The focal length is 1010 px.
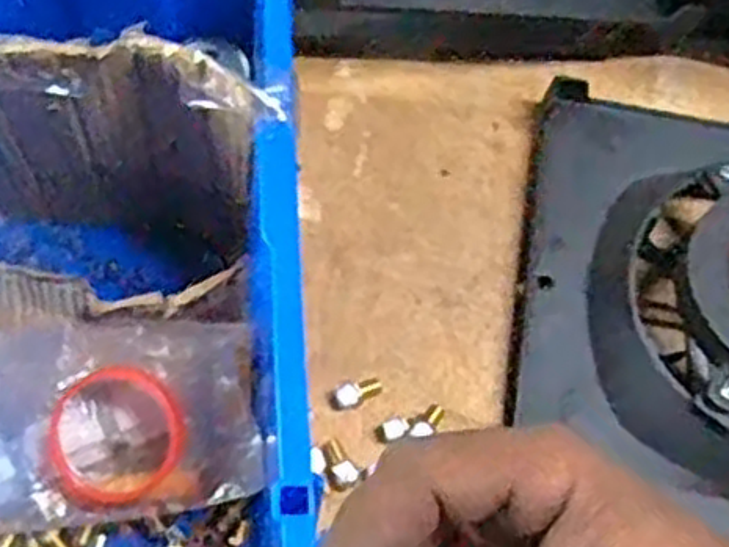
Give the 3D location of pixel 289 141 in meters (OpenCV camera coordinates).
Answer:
(-0.036, -0.062, 0.470)

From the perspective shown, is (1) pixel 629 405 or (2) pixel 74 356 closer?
(2) pixel 74 356

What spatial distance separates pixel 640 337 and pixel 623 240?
0.06 meters

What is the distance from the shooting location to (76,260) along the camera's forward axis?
0.60 meters

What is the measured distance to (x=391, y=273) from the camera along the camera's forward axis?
0.64 m

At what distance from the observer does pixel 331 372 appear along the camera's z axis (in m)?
0.60

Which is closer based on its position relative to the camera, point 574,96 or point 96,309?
point 96,309

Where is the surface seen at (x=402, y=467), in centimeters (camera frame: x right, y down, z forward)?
(0.9, 4.6, 24.2)

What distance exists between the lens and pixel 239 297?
53.7 centimetres

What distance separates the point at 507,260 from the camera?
2.126 feet

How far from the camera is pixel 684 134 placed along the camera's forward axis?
26.95 inches

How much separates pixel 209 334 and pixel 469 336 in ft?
0.57

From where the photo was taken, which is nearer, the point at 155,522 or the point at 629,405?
the point at 155,522

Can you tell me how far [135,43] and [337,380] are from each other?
23.1cm

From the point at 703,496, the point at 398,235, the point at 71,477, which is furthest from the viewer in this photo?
the point at 398,235

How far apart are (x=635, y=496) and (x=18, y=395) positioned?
380mm

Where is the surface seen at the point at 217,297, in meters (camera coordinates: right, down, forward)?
(-0.080, 0.013, 0.539)

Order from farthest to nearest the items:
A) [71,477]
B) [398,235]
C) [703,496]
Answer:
[398,235] > [703,496] > [71,477]

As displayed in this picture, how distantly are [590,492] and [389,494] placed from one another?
0.156ft

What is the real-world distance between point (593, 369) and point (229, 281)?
0.725 ft

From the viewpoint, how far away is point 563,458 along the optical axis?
0.25m

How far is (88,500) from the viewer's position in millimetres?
508

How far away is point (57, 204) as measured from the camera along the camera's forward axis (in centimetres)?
59.1
